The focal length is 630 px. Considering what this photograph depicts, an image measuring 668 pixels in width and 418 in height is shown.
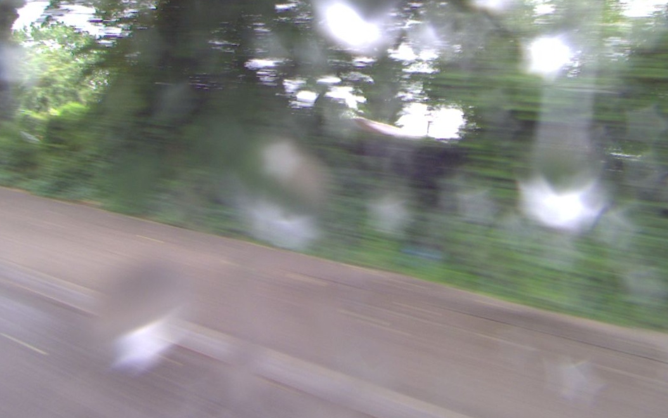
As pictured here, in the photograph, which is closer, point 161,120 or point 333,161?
point 333,161

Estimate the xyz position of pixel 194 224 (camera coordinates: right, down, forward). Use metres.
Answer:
(-2.46, 0.26, 11.21)

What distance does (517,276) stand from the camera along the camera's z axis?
7.88m

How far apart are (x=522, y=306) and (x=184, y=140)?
22.6 feet

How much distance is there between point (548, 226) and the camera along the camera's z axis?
756 cm

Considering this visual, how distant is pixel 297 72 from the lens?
12729mm

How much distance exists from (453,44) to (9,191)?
996cm

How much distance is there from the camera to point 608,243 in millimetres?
7392

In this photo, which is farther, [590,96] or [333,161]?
[333,161]

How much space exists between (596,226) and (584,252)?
36cm

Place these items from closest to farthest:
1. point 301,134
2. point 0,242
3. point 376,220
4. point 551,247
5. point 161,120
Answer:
1. point 551,247
2. point 0,242
3. point 376,220
4. point 301,134
5. point 161,120

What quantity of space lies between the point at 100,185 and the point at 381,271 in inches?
264

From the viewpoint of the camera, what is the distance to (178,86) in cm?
1198

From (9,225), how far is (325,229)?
4676 millimetres

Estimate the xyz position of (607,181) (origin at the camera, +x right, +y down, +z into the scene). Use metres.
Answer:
(3.59, -0.35, 8.10)

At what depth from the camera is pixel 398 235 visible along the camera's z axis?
922 cm

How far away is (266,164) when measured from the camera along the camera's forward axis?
35.3 ft

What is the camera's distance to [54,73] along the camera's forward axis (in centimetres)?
4388

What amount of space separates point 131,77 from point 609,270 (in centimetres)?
909

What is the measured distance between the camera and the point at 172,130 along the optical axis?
12062 mm

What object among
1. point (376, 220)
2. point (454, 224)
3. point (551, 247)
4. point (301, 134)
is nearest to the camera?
point (551, 247)

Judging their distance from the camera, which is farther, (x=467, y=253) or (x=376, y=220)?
(x=376, y=220)

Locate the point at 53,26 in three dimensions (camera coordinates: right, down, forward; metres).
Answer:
(-4.43, -2.77, 9.88)
